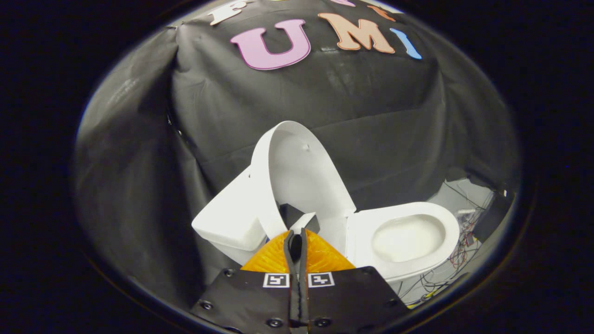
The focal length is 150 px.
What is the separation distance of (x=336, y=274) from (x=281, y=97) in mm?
580

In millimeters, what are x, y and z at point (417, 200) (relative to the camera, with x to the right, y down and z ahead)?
(824, 224, 829)

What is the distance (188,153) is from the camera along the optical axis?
1.496 feet

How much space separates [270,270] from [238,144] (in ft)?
1.804

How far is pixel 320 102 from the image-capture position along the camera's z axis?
51.6 cm

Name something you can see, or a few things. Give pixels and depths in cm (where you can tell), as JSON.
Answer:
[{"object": "seat", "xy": [443, 248]}, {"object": "open bowl", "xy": [406, 238], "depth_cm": 39.9}, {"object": "dark box", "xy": [491, 215]}, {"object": "tank", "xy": [228, 220], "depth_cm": 17.2}]

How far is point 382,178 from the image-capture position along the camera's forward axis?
700 mm

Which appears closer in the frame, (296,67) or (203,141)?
(296,67)

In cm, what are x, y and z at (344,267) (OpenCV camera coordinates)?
(2.8, 6.9, 7.5)

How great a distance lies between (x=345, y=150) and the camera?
24.06 inches

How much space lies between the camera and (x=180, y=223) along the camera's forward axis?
331mm

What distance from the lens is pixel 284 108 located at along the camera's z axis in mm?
511

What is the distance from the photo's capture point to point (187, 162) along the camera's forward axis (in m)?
0.447

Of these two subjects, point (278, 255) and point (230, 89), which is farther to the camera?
point (230, 89)

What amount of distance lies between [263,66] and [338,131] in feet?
1.393

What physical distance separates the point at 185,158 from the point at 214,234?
1.476 ft

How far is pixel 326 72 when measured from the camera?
0.455 m

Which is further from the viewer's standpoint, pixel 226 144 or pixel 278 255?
pixel 226 144
